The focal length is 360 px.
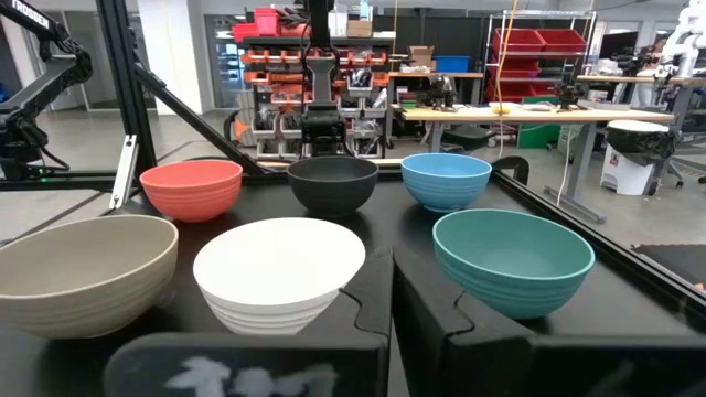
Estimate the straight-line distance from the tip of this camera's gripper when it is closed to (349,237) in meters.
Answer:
0.246

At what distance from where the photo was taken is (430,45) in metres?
4.666

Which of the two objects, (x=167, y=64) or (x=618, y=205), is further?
(x=167, y=64)

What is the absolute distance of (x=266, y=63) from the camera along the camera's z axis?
7.109 ft

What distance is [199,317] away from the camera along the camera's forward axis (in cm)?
34.5

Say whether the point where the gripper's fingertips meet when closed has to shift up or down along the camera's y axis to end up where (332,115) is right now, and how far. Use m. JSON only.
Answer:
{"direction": "up", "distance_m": 0.185}

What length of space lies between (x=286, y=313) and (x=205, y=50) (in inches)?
225.69

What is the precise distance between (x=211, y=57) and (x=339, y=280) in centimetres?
568.3

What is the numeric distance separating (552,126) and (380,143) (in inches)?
113.99

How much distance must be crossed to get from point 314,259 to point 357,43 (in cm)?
201.0

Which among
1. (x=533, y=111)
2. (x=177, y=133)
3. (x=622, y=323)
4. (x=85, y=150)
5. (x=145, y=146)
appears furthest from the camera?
(x=177, y=133)

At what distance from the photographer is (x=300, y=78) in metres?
2.260

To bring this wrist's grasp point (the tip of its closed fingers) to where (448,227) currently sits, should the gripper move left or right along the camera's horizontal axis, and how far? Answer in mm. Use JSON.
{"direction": "right", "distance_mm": 94}

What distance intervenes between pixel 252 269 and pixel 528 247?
0.987 ft

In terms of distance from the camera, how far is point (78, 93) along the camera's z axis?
5.463 metres

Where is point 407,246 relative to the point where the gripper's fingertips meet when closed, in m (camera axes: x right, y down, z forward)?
(0.061, 0.044, 0.373)

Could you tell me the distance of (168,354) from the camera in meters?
0.035

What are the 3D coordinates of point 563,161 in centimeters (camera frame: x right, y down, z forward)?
(227.7, -42.1, 386.9)

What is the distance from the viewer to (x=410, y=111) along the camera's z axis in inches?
93.79

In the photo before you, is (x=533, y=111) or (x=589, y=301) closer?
(x=589, y=301)

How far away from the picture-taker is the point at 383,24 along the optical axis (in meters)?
4.660

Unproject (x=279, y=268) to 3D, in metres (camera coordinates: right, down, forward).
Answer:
(-0.075, 0.068, 0.355)

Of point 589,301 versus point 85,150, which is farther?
point 85,150

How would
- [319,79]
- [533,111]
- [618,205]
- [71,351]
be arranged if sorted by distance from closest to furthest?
[71,351] < [319,79] < [533,111] < [618,205]

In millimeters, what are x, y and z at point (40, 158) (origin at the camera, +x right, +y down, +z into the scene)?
(-623, -83, 699)

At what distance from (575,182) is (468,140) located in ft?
2.992

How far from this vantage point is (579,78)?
135.09 inches
